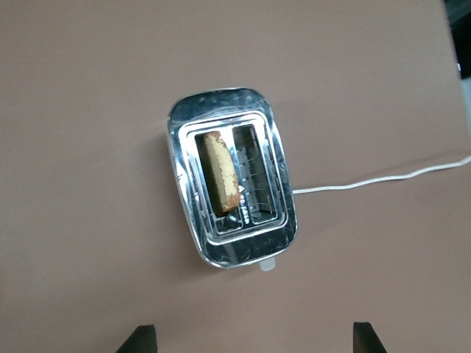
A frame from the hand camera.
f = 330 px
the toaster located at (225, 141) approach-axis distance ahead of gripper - 12 inches
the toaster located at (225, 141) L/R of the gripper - left
